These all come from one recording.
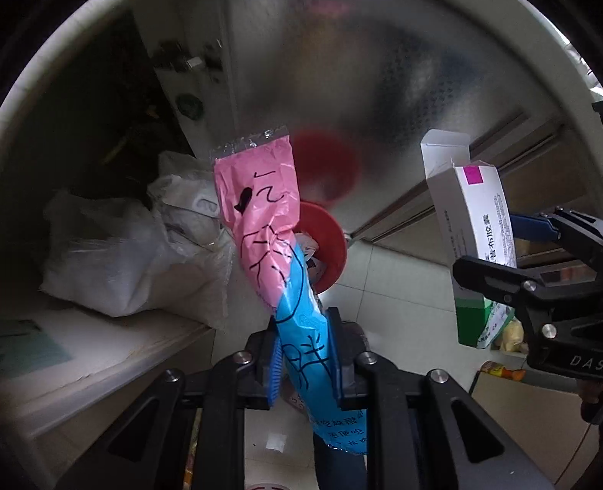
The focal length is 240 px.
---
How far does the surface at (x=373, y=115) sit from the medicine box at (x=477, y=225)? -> 19.1cm
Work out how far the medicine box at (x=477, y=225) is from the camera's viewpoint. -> 9.5cm
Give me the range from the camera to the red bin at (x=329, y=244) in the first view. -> 59.5cm
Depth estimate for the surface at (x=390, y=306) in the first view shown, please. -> 77.0cm
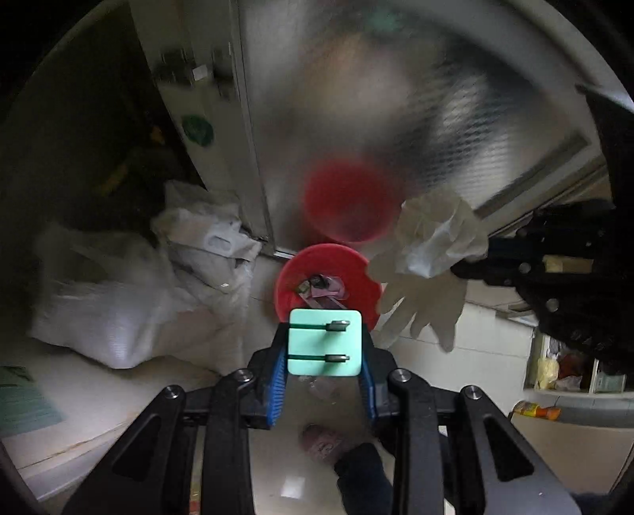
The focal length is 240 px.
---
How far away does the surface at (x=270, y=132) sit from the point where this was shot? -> 24.0cm
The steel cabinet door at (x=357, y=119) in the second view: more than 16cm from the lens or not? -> Yes
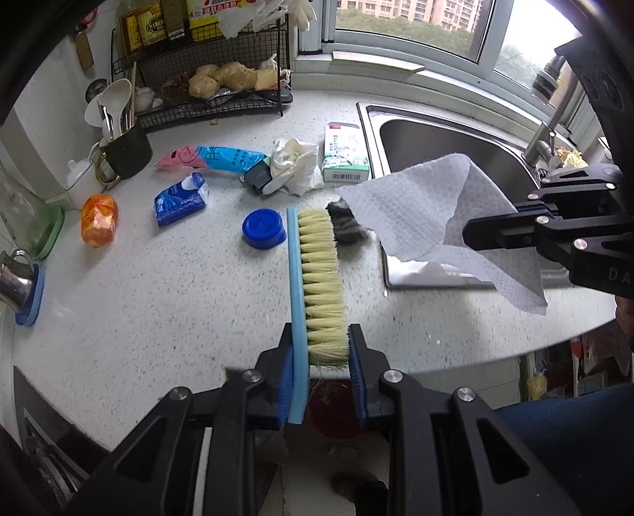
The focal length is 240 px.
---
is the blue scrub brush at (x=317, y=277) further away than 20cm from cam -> No
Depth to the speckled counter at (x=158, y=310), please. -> 21.4cm
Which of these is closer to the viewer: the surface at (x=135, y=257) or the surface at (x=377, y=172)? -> The surface at (x=135, y=257)
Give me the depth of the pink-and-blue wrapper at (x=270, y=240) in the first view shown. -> 9.2cm
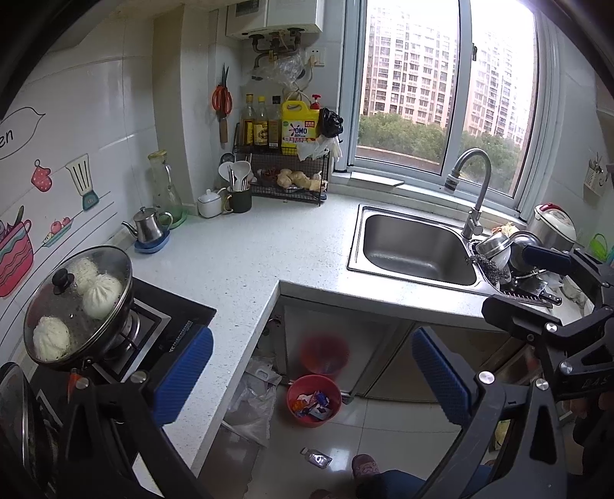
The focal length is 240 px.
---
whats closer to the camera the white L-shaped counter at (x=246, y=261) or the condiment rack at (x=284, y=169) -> The white L-shaped counter
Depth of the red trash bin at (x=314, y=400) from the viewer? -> 90.7cm
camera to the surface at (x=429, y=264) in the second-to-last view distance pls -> 24.5cm
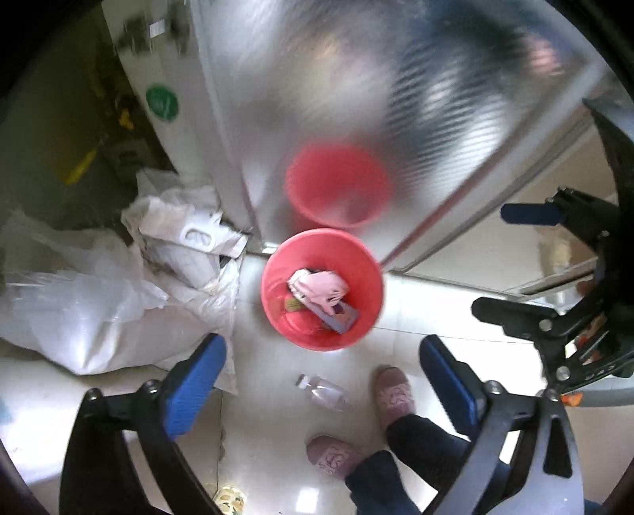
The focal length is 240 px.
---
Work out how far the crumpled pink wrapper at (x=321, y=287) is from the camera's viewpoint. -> 52.1cm
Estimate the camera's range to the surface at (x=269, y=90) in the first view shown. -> 22.3cm
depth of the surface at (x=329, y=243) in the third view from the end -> 11.9cm
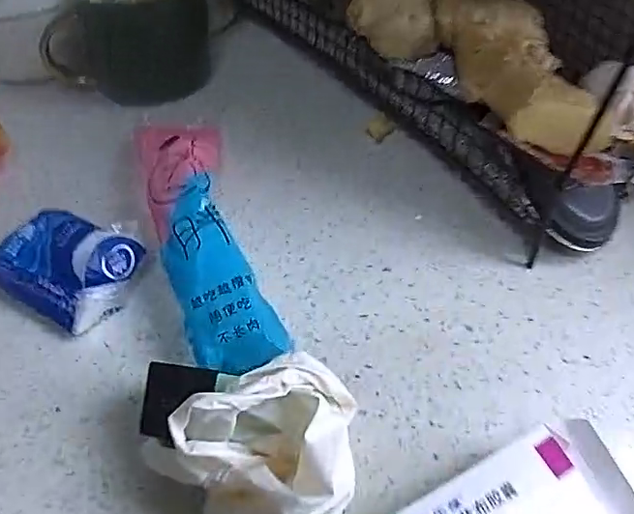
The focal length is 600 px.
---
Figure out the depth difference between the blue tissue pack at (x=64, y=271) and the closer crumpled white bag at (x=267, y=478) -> 7.5cm
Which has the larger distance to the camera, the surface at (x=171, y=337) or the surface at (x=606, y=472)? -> The surface at (x=171, y=337)
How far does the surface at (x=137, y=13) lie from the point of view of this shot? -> 34.8cm
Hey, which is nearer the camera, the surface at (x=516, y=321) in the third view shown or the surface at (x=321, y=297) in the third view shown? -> The surface at (x=321, y=297) in the third view shown
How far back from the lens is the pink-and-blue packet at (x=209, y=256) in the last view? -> 24.7cm
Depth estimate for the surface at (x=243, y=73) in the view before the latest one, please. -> 16.4cm
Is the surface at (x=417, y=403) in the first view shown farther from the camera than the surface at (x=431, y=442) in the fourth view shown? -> No
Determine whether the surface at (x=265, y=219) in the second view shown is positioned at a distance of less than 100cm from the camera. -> Yes
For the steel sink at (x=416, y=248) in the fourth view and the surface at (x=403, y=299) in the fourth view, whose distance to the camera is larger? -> The steel sink at (x=416, y=248) in the fourth view
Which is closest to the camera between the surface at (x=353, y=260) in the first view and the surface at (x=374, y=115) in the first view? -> The surface at (x=374, y=115) in the first view
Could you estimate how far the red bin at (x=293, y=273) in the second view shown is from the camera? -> 55.7cm
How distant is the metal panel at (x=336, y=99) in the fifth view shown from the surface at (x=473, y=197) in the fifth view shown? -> 22.0cm
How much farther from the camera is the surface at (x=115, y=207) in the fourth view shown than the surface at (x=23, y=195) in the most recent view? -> 19.7cm
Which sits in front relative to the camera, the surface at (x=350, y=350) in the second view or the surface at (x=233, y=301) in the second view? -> The surface at (x=350, y=350) in the second view
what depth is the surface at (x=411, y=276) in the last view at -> 30.2cm
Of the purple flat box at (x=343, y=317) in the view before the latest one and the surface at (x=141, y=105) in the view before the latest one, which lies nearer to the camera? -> The surface at (x=141, y=105) in the view before the latest one
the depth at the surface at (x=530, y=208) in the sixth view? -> 30.5cm
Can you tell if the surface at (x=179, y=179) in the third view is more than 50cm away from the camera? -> No
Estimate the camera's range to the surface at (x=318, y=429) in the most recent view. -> 18.1cm
